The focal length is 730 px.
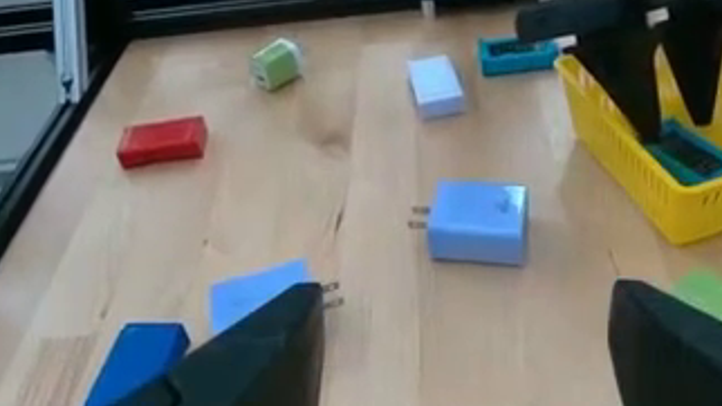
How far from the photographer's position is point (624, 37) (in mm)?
397

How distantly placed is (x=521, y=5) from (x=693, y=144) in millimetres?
259

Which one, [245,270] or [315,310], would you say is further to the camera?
[245,270]

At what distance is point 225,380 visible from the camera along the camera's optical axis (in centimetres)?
7.5

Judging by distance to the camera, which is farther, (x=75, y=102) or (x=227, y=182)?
(x=75, y=102)

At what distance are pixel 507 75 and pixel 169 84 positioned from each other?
294 millimetres

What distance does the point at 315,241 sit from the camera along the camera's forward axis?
0.466 metres

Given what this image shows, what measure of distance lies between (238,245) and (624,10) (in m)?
0.272

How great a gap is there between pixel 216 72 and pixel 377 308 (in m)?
0.326

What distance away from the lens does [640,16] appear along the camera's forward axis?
0.386 metres

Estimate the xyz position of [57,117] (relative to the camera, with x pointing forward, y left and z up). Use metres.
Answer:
(0.630, 0.255, 0.072)

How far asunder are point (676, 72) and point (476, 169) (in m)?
0.142

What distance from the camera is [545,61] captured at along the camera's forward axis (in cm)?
56.9

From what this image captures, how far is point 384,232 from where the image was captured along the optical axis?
461mm

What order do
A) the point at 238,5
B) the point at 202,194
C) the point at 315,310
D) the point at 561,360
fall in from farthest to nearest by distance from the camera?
the point at 238,5
the point at 202,194
the point at 561,360
the point at 315,310

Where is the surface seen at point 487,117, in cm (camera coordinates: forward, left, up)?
(53.6, -9.5, 6.3)

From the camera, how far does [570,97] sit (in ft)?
1.560

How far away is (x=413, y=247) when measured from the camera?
0.446 meters

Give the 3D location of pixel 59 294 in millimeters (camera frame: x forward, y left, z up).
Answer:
(467, 187, -57)

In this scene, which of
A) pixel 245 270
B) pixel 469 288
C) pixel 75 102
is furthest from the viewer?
pixel 75 102

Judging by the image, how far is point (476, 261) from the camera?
16.71 inches

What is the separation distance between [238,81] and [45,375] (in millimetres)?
303
